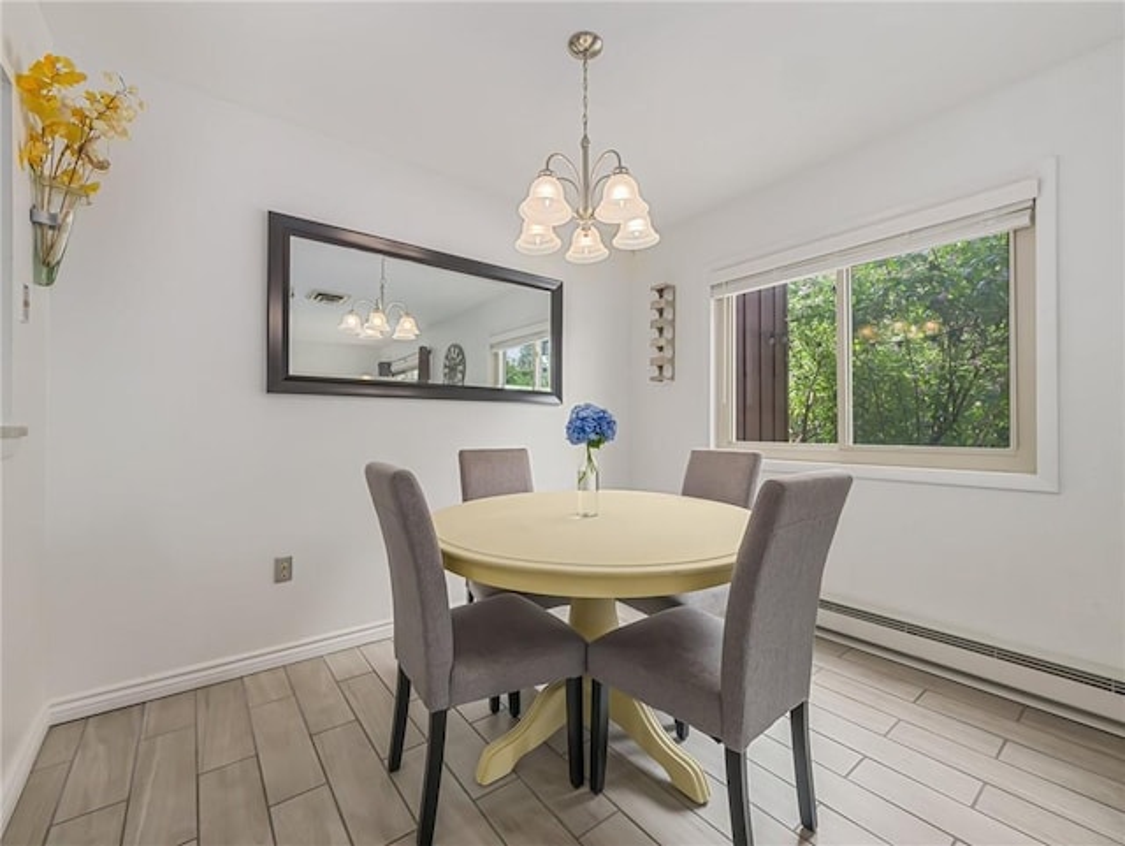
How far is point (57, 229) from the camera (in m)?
1.575
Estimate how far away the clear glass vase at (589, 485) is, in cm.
179.0
